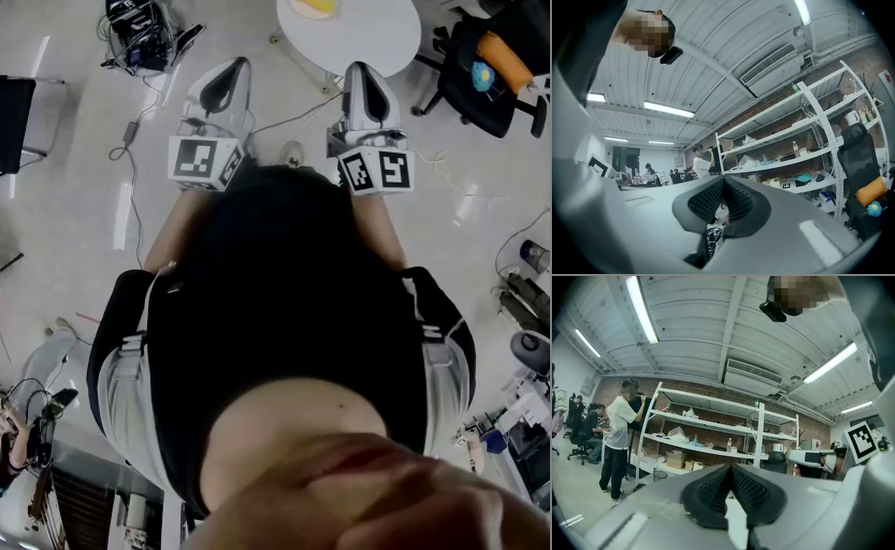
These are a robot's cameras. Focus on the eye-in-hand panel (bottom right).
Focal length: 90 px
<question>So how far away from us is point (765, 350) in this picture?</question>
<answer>It's roughly 134.4 cm from the lens.</answer>
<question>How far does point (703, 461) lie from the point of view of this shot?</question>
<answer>Point (703, 461) sits about 166.4 cm away.</answer>
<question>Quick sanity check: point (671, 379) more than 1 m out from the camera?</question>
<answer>yes</answer>
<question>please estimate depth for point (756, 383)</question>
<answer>Maybe 177.6 cm.</answer>
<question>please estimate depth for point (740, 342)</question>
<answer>131.4 cm.</answer>
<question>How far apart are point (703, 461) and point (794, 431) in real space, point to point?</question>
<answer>Looks like 202.8 cm.</answer>
